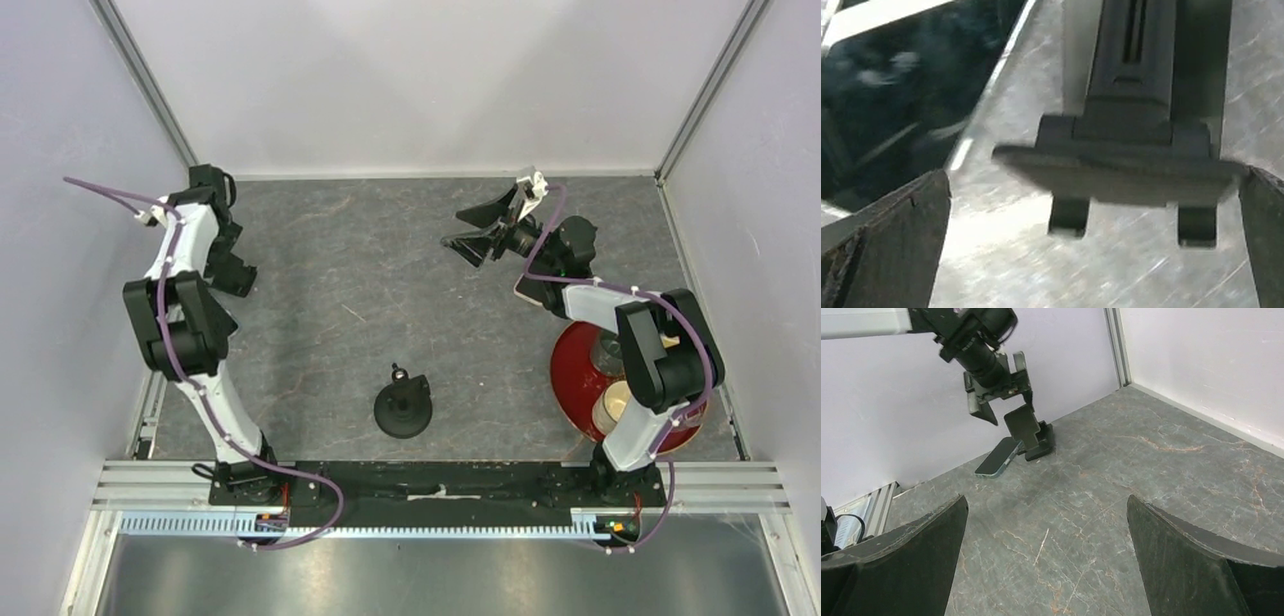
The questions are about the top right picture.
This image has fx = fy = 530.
Estimate the distance from the fingertips to the phone stand at column 1139, row 82. Answer in cm. Return JSON.
Answer: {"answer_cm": 3.2}
